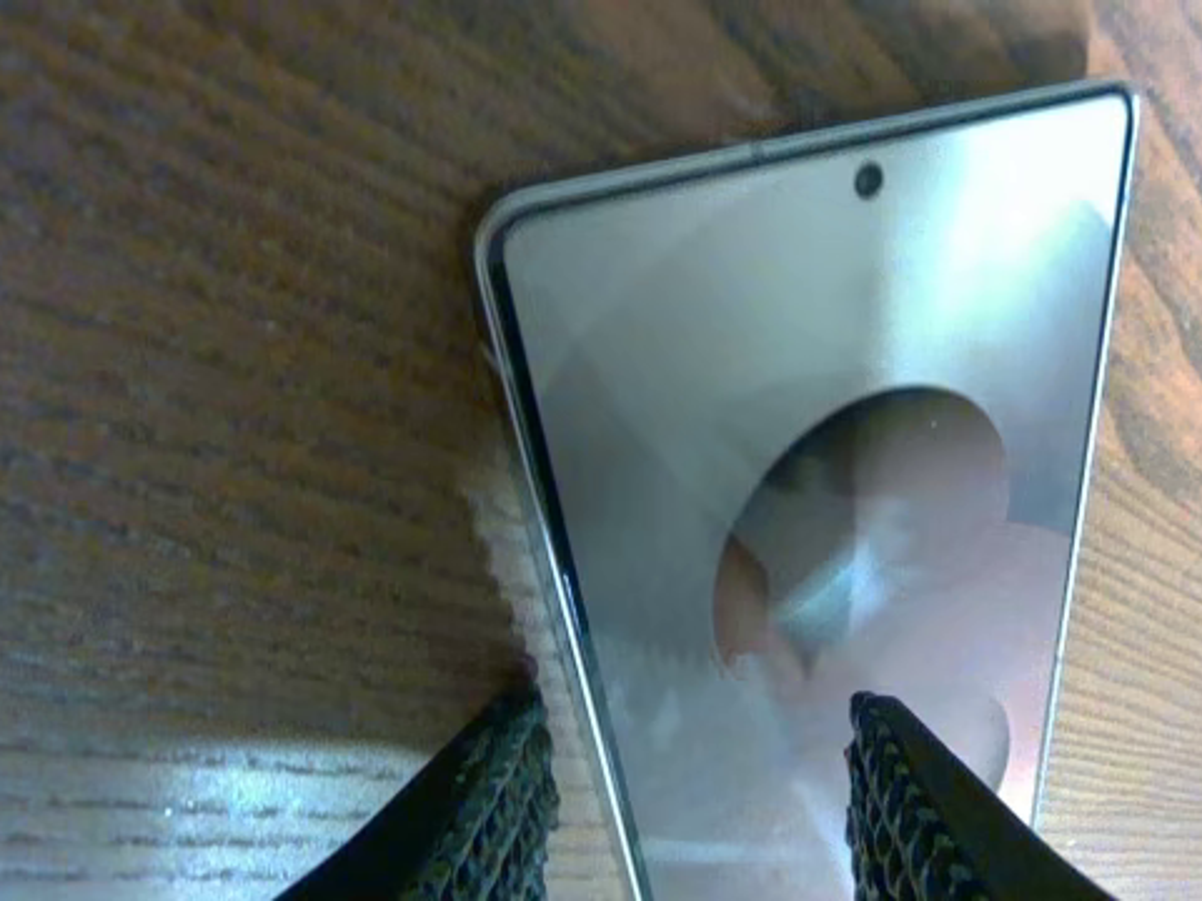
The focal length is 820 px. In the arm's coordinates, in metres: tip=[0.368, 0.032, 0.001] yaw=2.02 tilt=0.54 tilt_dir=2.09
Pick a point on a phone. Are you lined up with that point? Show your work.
Phone: pixel (795, 316)
Where the gripper would land: (680, 705)
Offset right in the image ≈ 0.011 m
Offset up in the image ≈ 0.049 m
Image right, in the arm's axes = (cos(yaw), sin(yaw)) = (cos(2.02), sin(2.02)) = (-0.434, 0.901)
Image up, in the arm's axes = (-sin(yaw), cos(yaw)) = (-0.901, -0.434)
Move = offset right · image right + offset up · image up = 0.011 · (-0.434, 0.901) + 0.049 · (-0.901, -0.434) = (-0.049, -0.011) m
New position = tip + move = (0.368, 0.032) + (-0.049, -0.011) = (0.319, 0.021) m
Length of the move = √((-0.049)² + (-0.011)²) = 0.050 m
Lined up (within 0.02 m)? 0.050 ≥ 0.02, so no
